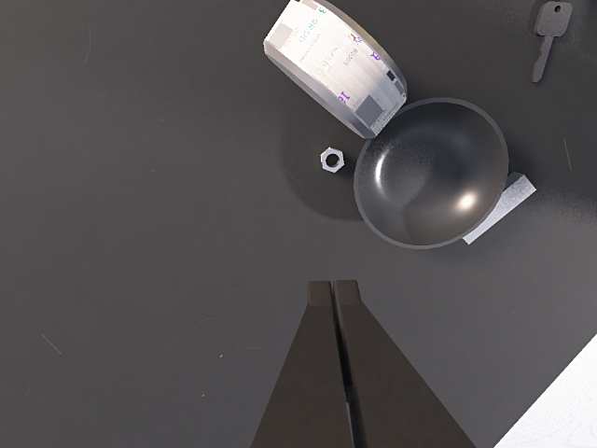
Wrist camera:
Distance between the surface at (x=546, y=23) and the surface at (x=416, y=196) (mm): 140
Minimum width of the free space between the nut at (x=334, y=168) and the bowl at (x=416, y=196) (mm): 14
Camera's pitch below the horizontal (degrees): 70
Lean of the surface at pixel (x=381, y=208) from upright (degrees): 48
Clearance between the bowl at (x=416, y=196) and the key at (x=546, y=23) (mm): 51
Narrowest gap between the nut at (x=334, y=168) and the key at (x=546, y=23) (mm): 143
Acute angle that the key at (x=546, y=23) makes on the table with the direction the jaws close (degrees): 84
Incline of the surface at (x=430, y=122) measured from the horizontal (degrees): 39
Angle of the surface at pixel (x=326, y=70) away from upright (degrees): 81
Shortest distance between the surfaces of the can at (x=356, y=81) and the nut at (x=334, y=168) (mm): 20
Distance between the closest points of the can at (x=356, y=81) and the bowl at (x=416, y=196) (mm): 3
